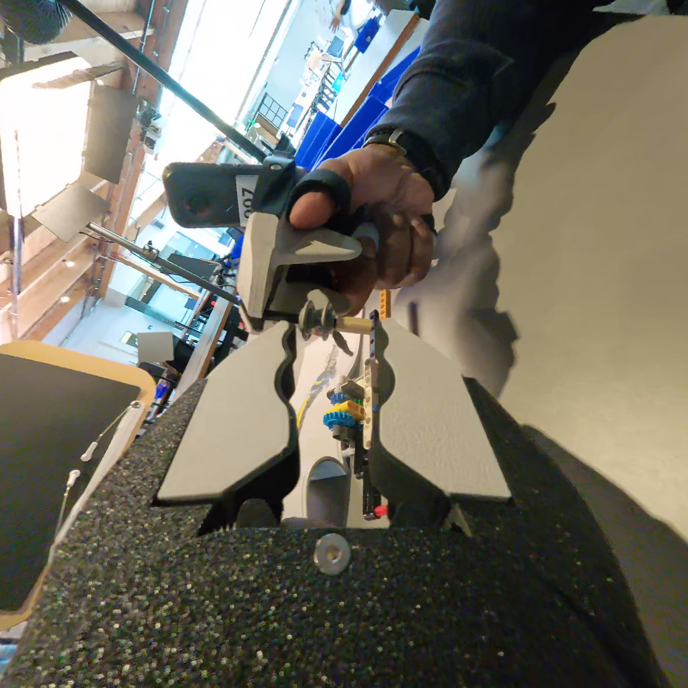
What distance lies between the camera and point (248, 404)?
0.082m

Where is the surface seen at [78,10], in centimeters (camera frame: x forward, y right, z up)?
(108.2, -96.3, 120.5)

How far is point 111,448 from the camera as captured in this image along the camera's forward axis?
0.430 m

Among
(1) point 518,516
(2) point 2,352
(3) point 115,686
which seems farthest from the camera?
(2) point 2,352

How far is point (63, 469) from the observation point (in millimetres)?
399

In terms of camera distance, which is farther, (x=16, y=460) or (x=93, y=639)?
(x=16, y=460)

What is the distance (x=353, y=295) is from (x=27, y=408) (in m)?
0.519

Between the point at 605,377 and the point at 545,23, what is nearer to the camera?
the point at 605,377

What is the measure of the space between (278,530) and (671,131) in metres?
0.279

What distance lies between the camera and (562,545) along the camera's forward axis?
5.5cm

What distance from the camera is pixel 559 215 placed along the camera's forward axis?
213mm

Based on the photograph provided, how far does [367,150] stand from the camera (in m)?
0.221

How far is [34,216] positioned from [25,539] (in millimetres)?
634

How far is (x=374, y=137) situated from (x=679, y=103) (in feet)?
0.600

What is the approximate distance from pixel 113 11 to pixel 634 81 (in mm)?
5994

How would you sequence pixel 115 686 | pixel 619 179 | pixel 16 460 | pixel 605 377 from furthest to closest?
pixel 16 460
pixel 619 179
pixel 605 377
pixel 115 686

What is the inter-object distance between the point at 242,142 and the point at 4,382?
4.476ft

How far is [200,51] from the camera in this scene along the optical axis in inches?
176.06

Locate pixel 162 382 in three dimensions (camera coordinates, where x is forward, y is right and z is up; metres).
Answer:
(3.497, -2.128, -0.450)

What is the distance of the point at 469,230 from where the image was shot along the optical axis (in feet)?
0.921

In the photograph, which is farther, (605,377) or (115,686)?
(605,377)

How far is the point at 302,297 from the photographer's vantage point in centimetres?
18.8

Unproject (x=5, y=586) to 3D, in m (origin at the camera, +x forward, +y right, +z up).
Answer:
(0.323, -0.372, -0.265)
